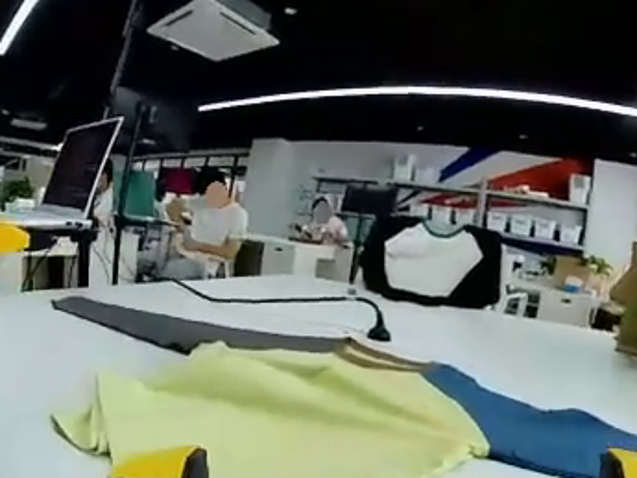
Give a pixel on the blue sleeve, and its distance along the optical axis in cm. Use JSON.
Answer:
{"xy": [551, 436], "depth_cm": 26.7}

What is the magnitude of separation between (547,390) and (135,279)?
242.0 centimetres

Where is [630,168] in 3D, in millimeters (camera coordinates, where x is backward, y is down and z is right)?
(-3902, -1078, 4034)

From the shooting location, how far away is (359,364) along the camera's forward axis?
46.2cm

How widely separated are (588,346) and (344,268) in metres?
3.79

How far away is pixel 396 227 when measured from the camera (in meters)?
1.33

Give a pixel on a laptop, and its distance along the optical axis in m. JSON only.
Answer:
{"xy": [76, 179], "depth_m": 0.833}

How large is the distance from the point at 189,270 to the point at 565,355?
225.0cm

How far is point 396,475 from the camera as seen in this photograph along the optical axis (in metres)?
0.22

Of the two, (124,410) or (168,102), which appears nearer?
(124,410)

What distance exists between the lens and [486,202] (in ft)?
16.05

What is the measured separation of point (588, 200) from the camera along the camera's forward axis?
13.562 feet

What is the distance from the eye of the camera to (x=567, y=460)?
224 millimetres

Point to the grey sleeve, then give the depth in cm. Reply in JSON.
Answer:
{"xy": [178, 327], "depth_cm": 52.1}

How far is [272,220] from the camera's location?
257.06 inches

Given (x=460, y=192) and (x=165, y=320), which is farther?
(x=460, y=192)

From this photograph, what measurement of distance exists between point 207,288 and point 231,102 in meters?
4.98

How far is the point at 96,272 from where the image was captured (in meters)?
2.02

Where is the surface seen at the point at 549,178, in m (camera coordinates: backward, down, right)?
(-4.559, -0.902, 3.051)

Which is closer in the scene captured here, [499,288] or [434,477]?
[434,477]
